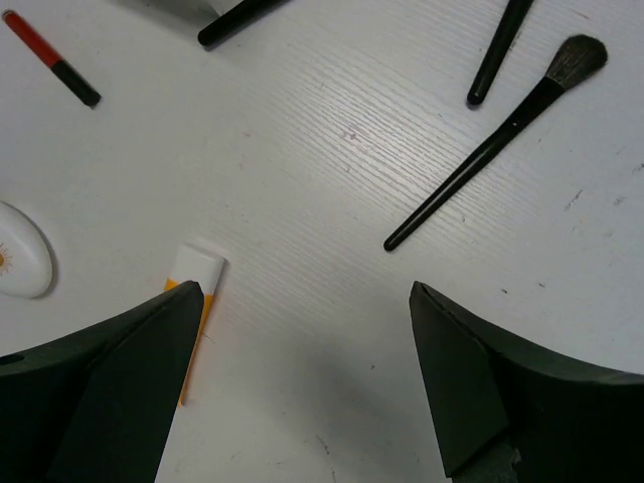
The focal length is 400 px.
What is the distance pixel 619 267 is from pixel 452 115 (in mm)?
136

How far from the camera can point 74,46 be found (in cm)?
30.7

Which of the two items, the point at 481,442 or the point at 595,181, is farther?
the point at 595,181

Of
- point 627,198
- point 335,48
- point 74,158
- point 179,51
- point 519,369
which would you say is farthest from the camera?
point 74,158

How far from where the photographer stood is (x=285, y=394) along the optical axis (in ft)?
0.911

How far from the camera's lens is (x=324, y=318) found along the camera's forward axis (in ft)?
0.887

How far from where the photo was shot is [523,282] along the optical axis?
0.798ft

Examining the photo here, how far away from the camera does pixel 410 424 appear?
260mm

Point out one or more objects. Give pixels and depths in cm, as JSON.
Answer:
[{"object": "brush", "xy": [493, 141], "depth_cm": 23.8}, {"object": "tube", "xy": [200, 267], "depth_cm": 27.2}]

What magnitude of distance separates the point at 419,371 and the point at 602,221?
144 mm

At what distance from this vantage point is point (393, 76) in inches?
10.10

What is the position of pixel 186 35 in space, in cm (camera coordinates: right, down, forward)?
(-10.0, -15.6, 28.7)

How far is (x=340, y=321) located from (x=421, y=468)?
0.362 ft

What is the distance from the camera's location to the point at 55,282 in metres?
0.317

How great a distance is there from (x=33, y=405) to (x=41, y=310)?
0.318 metres

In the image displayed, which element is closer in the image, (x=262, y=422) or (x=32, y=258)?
(x=262, y=422)

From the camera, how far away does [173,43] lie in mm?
289

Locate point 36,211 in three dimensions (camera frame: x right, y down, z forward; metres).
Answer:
(-0.234, -0.029, 0.319)
